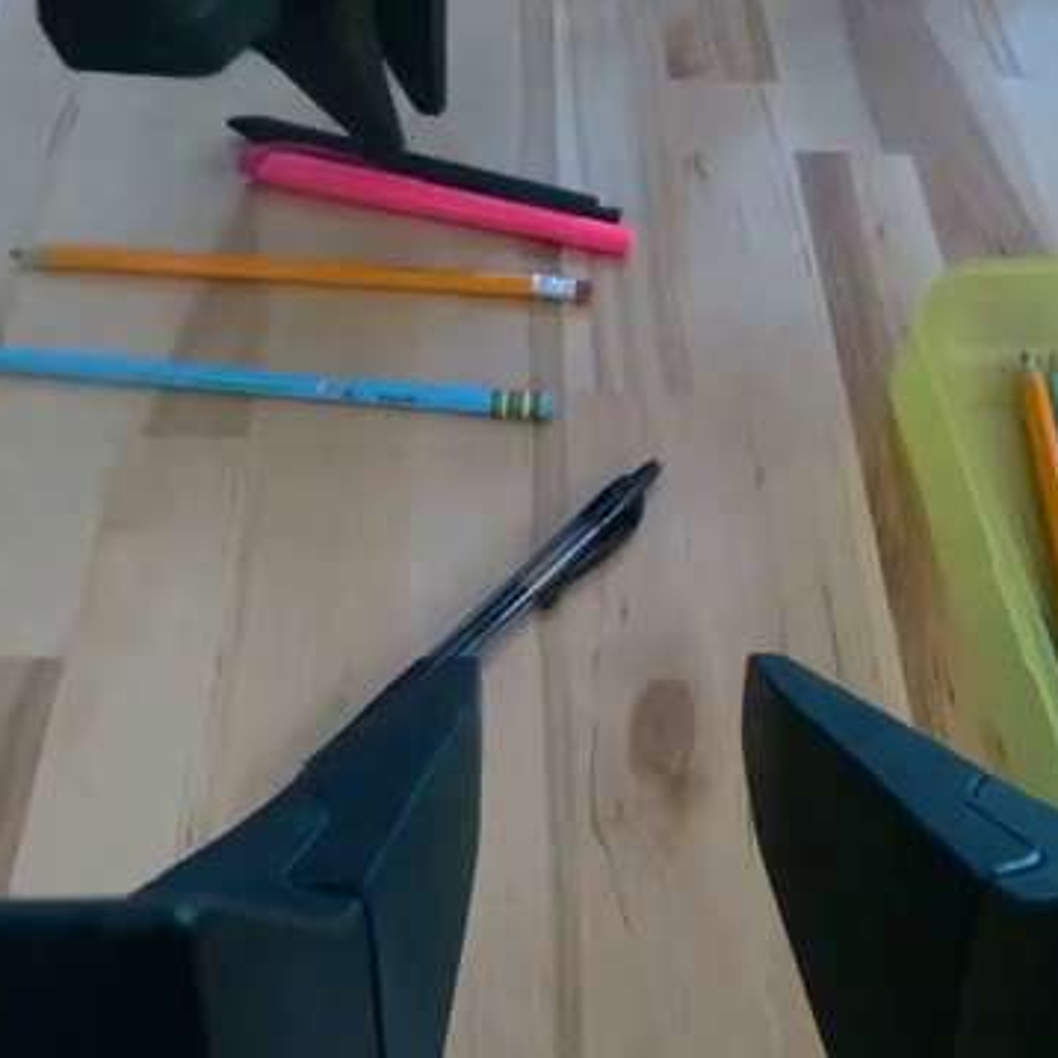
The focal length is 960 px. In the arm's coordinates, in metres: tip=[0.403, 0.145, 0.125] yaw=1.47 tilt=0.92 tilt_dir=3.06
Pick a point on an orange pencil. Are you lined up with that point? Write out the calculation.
Orange pencil: at (299, 273)
Going straight down, the gripper lands at: (581, 911)
Offset right in the image ≈ -0.087 m
Offset up in the image ≈ 0.192 m
Image right, in the arm's axes = (cos(yaw), sin(yaw)) = (cos(1.47), sin(1.47)) = (0.101, 0.995)
Image up, in the arm's axes = (-sin(yaw), cos(yaw)) = (-0.995, 0.101)
Move = offset right · image right + offset up · image up = -0.087 · (0.101, 0.995) + 0.192 · (-0.995, 0.101) = (-0.200, -0.067) m
Target = tip + move = (0.403, 0.145) + (-0.200, -0.067) = (0.203, 0.078) m
Distance to move = √((-0.200)² + (-0.067)²) = 0.211 m
Lined up (within 0.02 m)? 0.211 ≥ 0.02, so no
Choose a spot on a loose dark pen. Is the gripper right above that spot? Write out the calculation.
Loose dark pen: at (551, 562)
Going straight down, the gripper lands at: (581, 911)
Offset right in the image ≈ -0.006 m
Offset up in the image ≈ 0.088 m
Image right, in the arm's axes = (cos(yaw), sin(yaw)) = (cos(1.47), sin(1.47)) = (0.101, 0.995)
Image up, in the arm's axes = (-sin(yaw), cos(yaw)) = (-0.995, 0.101)
Move = offset right · image right + offset up · image up = -0.006 · (0.101, 0.995) + 0.088 · (-0.995, 0.101) = (-0.088, 0.003) m
Target = tip + move = (0.403, 0.145) + (-0.088, 0.003) = (0.315, 0.148) m
Distance to move = √((-0.088)² + 0.003²) = 0.088 m
Lined up (within 0.02 m)? 0.088 ≥ 0.02, so no
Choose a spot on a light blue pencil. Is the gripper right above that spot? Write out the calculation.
Light blue pencil: at (255, 379)
Going straight down, the gripper lands at: (581, 911)
Offset right in the image ≈ -0.094 m
Offset up in the image ≈ 0.147 m
Image right, in the arm's axes = (cos(yaw), sin(yaw)) = (cos(1.47), sin(1.47)) = (0.101, 0.995)
Image up, in the arm's axes = (-sin(yaw), cos(yaw)) = (-0.995, 0.101)
Move = offset right · image right + offset up · image up = -0.094 · (0.101, 0.995) + 0.147 · (-0.995, 0.101) = (-0.156, -0.079) m
Target = tip + move = (0.403, 0.145) + (-0.156, -0.079) = (0.247, 0.066) m
Distance to move = √((-0.156)² + (-0.079)²) = 0.175 m
Lined up (within 0.02 m)? 0.175 ≥ 0.02, so no
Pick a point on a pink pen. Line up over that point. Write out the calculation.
Pink pen: at (418, 196)
Going straight down, the gripper lands at: (581, 911)
Offset right in the image ≈ -0.050 m
Offset up in the image ≈ 0.224 m
Image right, in the arm's axes = (cos(yaw), sin(yaw)) = (cos(1.47), sin(1.47)) = (0.101, 0.995)
Image up, in the arm's axes = (-sin(yaw), cos(yaw)) = (-0.995, 0.101)
Move = offset right · image right + offset up · image up = -0.050 · (0.101, 0.995) + 0.224 · (-0.995, 0.101) = (-0.228, -0.027) m
Target = tip + move = (0.403, 0.145) + (-0.228, -0.027) = (0.175, 0.118) m
Distance to move = √((-0.228)² + (-0.027)²) = 0.230 m
Lined up to begin with (within 0.02 m)? 0.230 ≥ 0.02, so no
